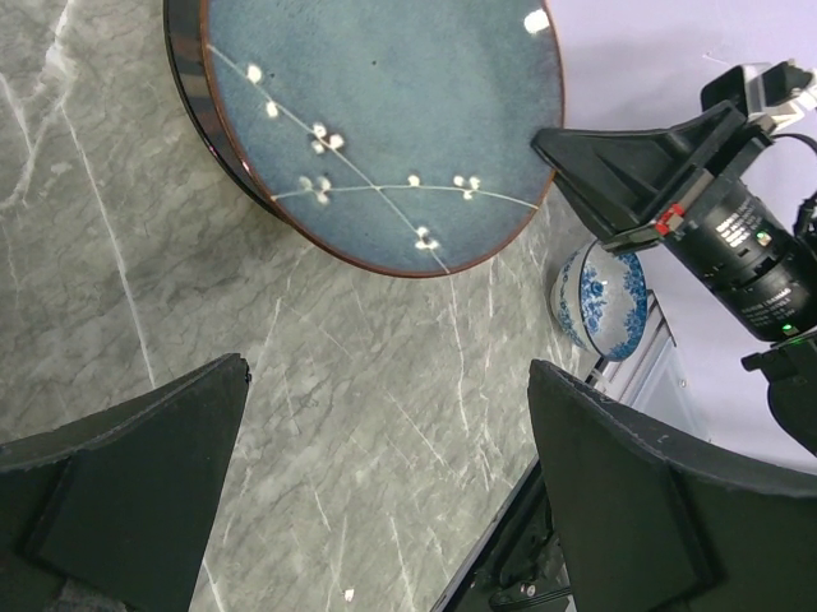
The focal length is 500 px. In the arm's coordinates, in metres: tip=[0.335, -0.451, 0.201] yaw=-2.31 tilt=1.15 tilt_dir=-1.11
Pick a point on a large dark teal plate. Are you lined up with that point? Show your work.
Large dark teal plate: pixel (435, 92)
Where the gripper would land if lowered straight down: (203, 370)
Error right in the image ≈ 0.090 m
Error up in the image ≈ 0.162 m
Image right, in the arm's axes = (cos(yaw), sin(yaw)) = (cos(-2.31), sin(-2.31)) = (-0.674, -0.739)
Image up, in the arm's axes = (-sin(yaw), cos(yaw)) = (0.739, -0.674)
Move = error right * image right + error up * image up = 0.090 * (-0.674, -0.739) + 0.162 * (0.739, -0.674) = (0.059, -0.176) m
Goal = tip + move = (0.335, -0.451) + (0.059, -0.176) = (0.394, -0.627) m
Distance to move = sqrt(0.059^2 + (-0.176)^2) = 0.186 m
Lined up (within 0.02 m)? 0.186 >= 0.02, so no
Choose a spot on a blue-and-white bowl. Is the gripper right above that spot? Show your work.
Blue-and-white bowl: pixel (600, 290)
Where the gripper would land if lowered straight down: (203, 370)
Error right in the image ≈ 0.383 m
Error up in the image ≈ 0.089 m
Image right, in the arm's axes = (cos(yaw), sin(yaw)) = (cos(-2.31), sin(-2.31)) = (-0.674, -0.739)
Image up, in the arm's axes = (-sin(yaw), cos(yaw)) = (0.739, -0.674)
Move = error right * image right + error up * image up = 0.383 * (-0.674, -0.739) + 0.089 * (0.739, -0.674) = (-0.192, -0.343) m
Goal = tip + move = (0.335, -0.451) + (-0.192, -0.343) = (0.143, -0.794) m
Distance to move = sqrt((-0.192)^2 + (-0.343)^2) = 0.393 m
Lined up (within 0.02 m)? 0.393 >= 0.02, so no
